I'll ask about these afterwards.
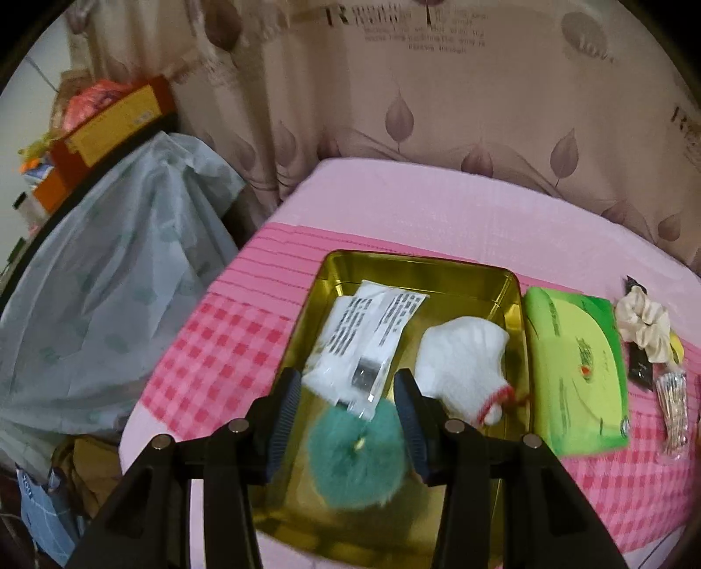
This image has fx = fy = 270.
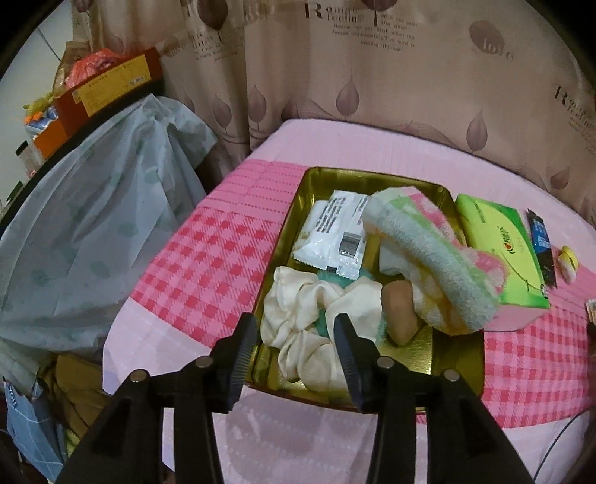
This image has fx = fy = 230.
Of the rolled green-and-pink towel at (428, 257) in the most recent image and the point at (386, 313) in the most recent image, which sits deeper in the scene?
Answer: the point at (386, 313) in the most recent image
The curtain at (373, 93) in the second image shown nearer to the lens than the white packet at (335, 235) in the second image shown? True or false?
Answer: false
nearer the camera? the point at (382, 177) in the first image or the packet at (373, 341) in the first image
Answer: the packet at (373, 341) in the first image
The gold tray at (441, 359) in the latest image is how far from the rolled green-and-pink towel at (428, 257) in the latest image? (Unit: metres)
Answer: 0.103 metres
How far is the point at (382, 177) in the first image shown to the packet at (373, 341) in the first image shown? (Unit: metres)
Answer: 0.312 metres
